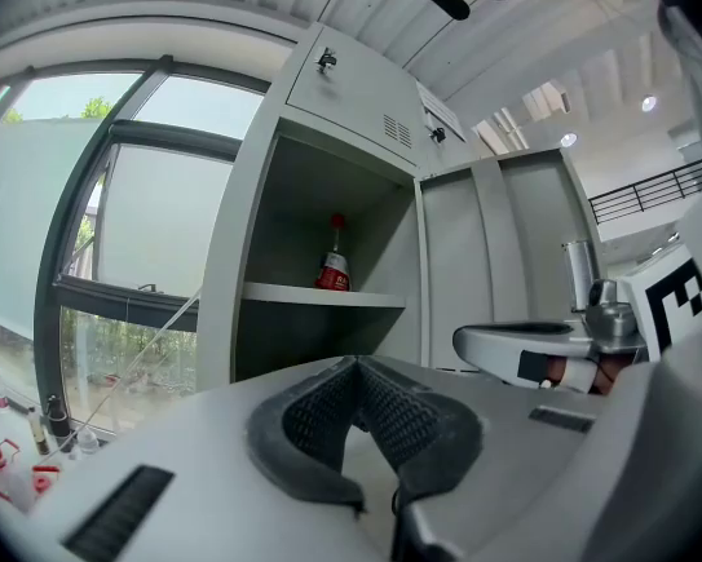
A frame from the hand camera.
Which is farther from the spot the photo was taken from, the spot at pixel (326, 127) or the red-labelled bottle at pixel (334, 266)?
The red-labelled bottle at pixel (334, 266).
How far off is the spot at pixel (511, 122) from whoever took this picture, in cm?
Roughly 274.5 cm.
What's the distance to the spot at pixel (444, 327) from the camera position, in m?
Roughly 0.269 m.
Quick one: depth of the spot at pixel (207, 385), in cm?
Roughly 13.6 cm.
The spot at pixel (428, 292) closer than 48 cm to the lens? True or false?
True.
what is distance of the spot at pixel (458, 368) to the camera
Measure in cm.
Roughly 24.6 cm.
